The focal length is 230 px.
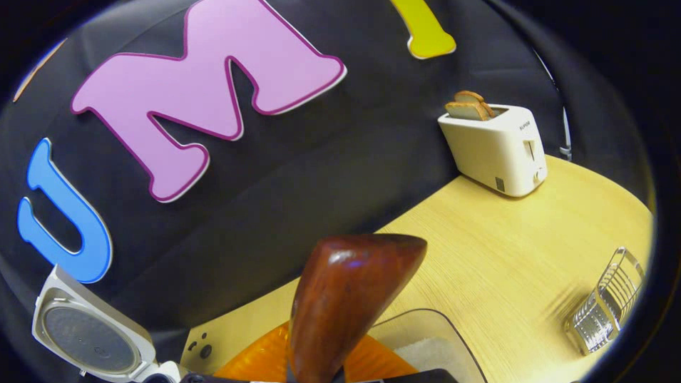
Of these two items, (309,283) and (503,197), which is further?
(503,197)

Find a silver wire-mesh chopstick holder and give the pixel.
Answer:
(608,309)

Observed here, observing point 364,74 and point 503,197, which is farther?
point 503,197

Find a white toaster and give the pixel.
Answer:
(498, 149)

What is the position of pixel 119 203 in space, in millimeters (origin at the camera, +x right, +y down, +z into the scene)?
(-351, 4, 240)

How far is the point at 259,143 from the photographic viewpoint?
1.030ft

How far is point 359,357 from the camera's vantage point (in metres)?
0.079

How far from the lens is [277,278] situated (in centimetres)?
45.7

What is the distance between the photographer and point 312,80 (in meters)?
0.299

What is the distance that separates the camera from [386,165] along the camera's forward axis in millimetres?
423

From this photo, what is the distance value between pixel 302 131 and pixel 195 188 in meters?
0.191

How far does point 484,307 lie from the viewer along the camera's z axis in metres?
0.230

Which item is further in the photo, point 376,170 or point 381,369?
point 376,170

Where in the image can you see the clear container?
[455,352]

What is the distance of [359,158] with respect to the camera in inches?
15.52

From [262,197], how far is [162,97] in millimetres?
243

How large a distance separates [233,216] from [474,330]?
1.366 ft

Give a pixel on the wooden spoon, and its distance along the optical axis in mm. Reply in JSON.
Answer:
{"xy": [348, 295], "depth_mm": 54}

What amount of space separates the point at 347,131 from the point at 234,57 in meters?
0.217

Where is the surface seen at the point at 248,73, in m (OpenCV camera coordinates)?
(-0.115, -0.189, 0.258)

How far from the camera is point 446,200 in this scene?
1.557 ft
